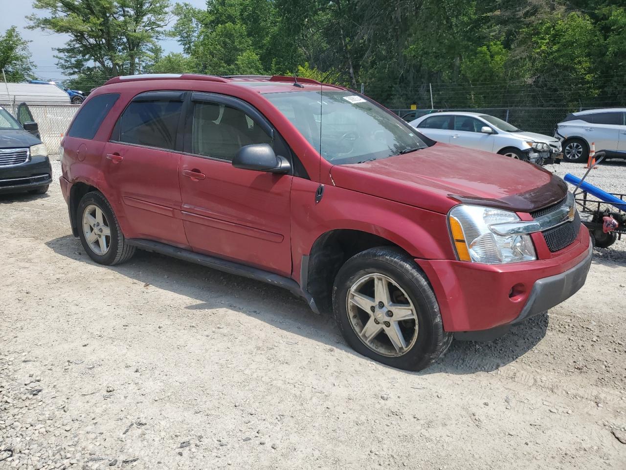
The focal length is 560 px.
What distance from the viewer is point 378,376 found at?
3.59 metres

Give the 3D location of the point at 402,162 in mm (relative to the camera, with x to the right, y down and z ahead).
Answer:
(658, -535, 4109)

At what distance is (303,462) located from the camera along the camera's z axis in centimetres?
280

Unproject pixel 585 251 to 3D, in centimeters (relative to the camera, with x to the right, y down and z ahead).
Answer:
(188, 12, 384)

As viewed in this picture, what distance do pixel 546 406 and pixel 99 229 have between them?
14.8ft

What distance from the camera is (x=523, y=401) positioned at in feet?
10.9

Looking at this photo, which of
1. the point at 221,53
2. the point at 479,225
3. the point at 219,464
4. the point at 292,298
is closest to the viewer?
the point at 219,464

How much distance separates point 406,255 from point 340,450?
4.19 ft

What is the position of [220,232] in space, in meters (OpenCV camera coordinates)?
(-0.76, -0.02, 4.57)

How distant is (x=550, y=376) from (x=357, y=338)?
127 centimetres

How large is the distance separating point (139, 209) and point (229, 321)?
1.54 m

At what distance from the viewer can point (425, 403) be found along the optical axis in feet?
10.8

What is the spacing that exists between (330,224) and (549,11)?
21.5 meters

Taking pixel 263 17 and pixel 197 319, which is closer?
pixel 197 319

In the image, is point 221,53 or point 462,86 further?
point 221,53

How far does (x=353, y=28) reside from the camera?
3494 centimetres

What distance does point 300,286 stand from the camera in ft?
13.6

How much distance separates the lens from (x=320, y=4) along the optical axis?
35.9 meters

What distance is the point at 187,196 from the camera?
4.73 metres

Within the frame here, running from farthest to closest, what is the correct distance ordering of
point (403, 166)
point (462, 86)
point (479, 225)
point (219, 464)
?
1. point (462, 86)
2. point (403, 166)
3. point (479, 225)
4. point (219, 464)

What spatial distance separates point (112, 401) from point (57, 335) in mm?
1187

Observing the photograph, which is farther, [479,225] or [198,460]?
[479,225]

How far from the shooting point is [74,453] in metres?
2.89
